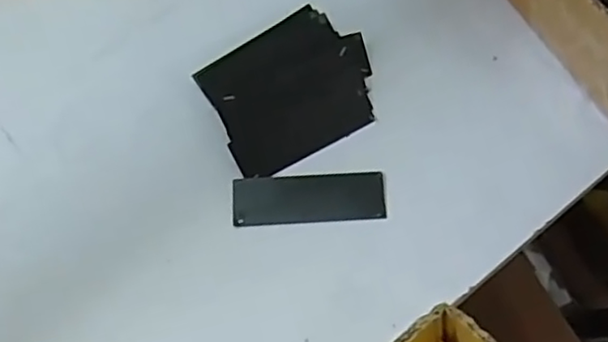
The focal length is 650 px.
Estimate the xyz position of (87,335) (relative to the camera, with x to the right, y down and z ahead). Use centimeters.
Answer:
(-12.3, 9.4, 36.9)

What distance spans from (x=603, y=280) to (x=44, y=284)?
456mm

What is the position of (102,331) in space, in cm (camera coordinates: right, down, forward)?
(-11.5, 9.2, 37.0)

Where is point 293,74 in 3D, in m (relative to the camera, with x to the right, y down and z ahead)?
(-0.007, -0.062, 0.415)

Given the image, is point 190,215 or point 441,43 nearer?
point 190,215

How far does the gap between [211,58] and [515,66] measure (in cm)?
20.6

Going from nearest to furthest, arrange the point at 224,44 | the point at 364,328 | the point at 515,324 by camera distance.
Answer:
the point at 364,328 < the point at 224,44 < the point at 515,324

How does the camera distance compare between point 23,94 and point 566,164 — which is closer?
point 566,164

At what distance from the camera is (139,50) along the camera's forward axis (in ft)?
1.476

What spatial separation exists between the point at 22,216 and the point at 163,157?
0.308 ft

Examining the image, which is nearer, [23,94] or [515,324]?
[23,94]

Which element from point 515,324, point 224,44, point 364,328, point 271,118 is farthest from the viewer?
point 515,324

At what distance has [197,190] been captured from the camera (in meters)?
0.405

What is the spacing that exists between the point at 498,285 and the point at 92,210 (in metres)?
0.420

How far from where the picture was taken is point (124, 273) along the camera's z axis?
385 mm

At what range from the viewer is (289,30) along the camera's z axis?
0.429 meters

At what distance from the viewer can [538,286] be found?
0.647 metres

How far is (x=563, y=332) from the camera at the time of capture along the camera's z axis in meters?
0.627

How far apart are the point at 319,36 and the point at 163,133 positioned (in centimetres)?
12.1

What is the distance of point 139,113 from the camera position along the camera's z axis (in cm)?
42.9

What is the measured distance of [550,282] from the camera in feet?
2.164

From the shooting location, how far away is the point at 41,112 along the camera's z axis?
0.436 meters

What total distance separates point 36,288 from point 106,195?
0.225 ft
